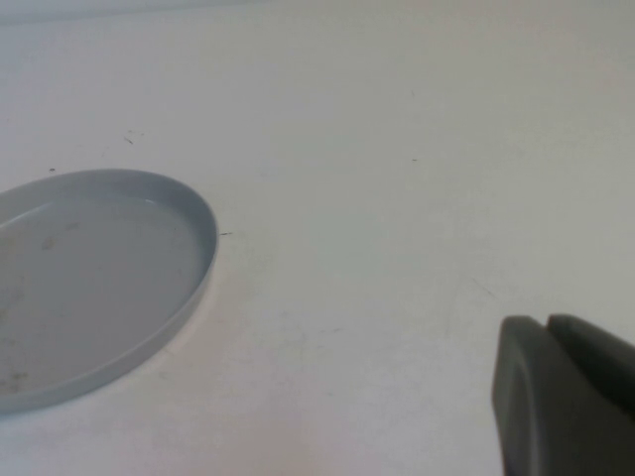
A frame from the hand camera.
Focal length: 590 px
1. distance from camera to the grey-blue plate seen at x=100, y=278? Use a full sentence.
Measured from the camera, the grey-blue plate seen at x=100, y=278 is 333 mm away.
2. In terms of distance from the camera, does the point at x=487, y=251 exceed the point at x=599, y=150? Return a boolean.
False
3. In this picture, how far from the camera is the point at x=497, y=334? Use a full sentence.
Measured from the camera, the point at x=497, y=334 is 291 mm away.
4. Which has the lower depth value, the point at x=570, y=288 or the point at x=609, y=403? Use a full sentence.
Comparing the point at x=570, y=288 and the point at x=609, y=403, the smaller distance from the camera belongs to the point at x=609, y=403.
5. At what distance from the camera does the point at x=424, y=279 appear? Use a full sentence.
The camera sees the point at x=424, y=279 at a depth of 322 mm.
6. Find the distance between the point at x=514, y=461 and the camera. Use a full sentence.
The point at x=514, y=461 sits 107 mm from the camera.
